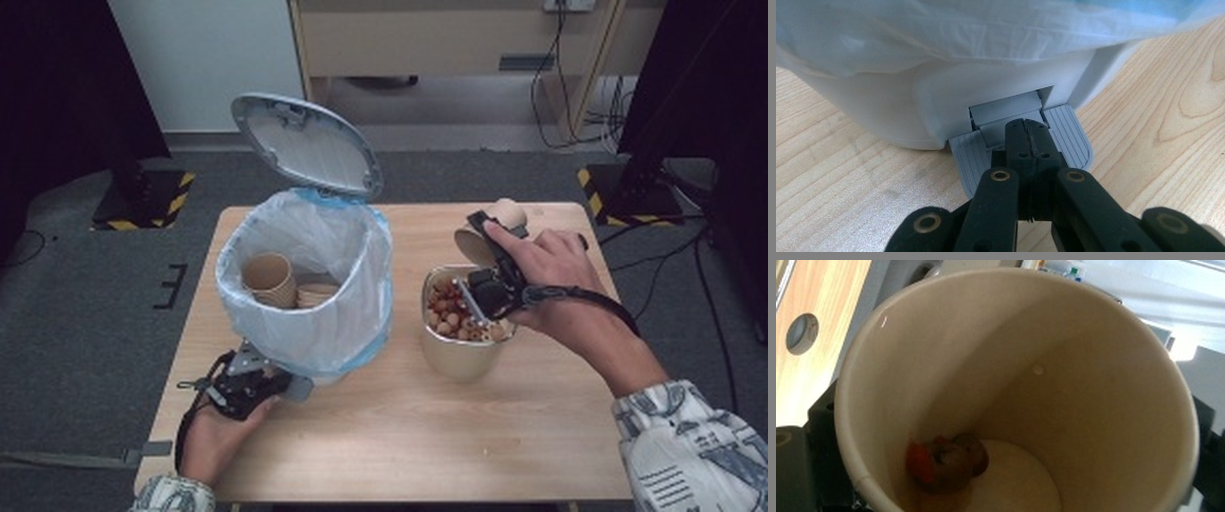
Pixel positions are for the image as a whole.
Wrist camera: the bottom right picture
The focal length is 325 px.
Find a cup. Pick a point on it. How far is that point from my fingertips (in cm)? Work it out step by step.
Where the fingertips would meet: at (991, 369), depth ≈ 11.2 cm
Cup: at (1067, 357), depth ≈ 10.7 cm
Forward = object depth - fingertip depth = 10.7 - 11.2 = -0.5 cm
Right of the fingertips ≈ 2.5 cm
Down from the fingertips ≈ -0.4 cm
Distance = √(forward² + right² + down²) = √((-0.5)² + 2.5² + (-0.4)²) = 2.6 cm
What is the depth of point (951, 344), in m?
0.11
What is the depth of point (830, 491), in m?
0.07
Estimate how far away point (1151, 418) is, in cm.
7.9
